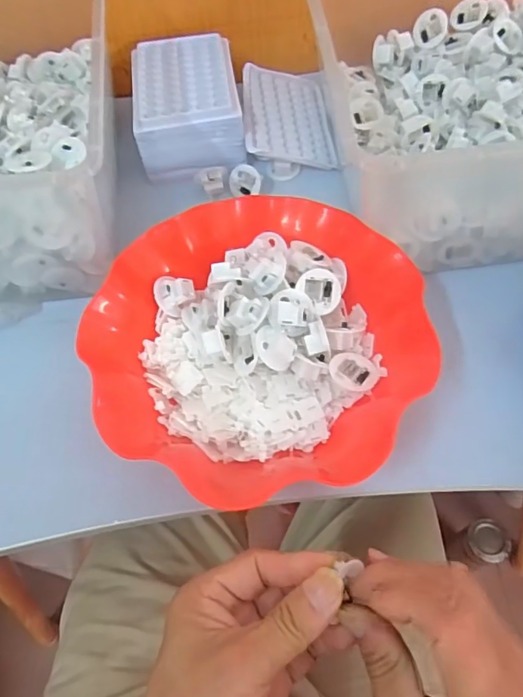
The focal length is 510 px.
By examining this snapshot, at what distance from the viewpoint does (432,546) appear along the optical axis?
0.477 metres

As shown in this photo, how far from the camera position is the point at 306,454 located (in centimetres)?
33.6

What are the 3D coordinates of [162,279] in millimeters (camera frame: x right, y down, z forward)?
(-75, -52, 382)

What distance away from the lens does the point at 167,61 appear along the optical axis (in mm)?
490

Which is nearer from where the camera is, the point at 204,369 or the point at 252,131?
the point at 204,369

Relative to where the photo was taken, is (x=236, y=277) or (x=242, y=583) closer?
(x=242, y=583)

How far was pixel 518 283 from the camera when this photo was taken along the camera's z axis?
406mm

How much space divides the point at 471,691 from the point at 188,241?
0.323 m

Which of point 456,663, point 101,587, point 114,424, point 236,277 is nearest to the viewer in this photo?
point 456,663

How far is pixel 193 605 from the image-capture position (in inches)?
9.95

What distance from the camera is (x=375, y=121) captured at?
46.1 cm

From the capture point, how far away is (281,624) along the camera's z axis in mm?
238

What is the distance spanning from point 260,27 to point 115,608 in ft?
1.924

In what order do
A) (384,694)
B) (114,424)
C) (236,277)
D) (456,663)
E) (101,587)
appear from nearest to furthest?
(456,663)
(384,694)
(114,424)
(236,277)
(101,587)

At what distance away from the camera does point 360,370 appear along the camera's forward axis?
0.348m

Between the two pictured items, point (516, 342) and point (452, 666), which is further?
point (516, 342)

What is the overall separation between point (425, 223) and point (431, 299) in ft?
0.229

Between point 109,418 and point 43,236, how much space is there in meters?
0.145

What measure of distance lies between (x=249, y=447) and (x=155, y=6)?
1.494 ft

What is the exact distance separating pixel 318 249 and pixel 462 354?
0.444ft

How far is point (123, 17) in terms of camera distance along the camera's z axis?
1.682ft

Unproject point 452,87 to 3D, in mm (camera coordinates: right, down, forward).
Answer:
(172, -235, 459)

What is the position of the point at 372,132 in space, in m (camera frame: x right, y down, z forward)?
(0.099, -0.193, 0.457)
